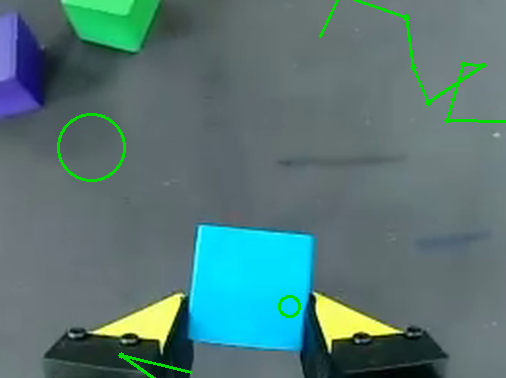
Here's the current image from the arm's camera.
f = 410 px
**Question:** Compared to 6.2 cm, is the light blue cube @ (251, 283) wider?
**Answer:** no

